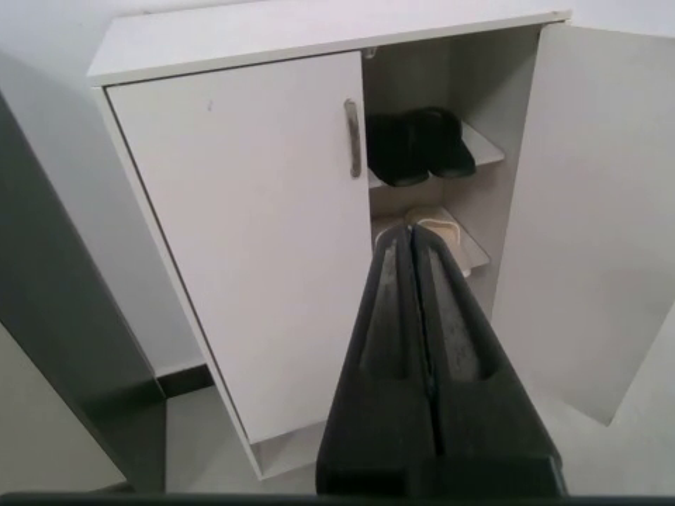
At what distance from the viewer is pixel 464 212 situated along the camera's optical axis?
93.2cm

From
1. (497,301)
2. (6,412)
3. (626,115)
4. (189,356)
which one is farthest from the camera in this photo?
(189,356)

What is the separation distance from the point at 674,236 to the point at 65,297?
89.4 centimetres

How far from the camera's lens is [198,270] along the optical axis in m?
0.639

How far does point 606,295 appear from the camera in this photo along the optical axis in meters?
0.683

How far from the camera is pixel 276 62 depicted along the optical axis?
0.505 meters

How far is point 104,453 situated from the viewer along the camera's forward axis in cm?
80.8

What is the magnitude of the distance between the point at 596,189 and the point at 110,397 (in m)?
0.863

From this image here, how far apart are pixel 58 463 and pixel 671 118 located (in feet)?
3.322

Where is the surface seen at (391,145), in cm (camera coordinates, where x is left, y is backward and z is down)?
(-8.6, -75.1, -17.1)

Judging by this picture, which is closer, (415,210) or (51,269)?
(51,269)

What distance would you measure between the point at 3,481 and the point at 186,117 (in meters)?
0.690

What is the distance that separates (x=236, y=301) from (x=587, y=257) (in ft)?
1.710

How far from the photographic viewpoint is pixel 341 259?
692 millimetres

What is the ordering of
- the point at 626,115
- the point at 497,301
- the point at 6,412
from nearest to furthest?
the point at 626,115 → the point at 6,412 → the point at 497,301

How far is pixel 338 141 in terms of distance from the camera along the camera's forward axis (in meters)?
0.577

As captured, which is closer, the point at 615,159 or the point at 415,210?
the point at 615,159

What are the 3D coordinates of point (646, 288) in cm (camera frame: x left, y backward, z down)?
(-43.3, -63.0, 5.1)

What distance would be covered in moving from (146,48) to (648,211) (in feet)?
2.101

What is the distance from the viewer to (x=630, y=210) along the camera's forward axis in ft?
1.954

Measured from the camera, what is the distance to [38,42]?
2.360ft

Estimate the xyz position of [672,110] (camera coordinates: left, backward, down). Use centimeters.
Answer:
(-37.8, -50.7, -16.1)

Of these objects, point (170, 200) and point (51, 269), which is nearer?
point (170, 200)
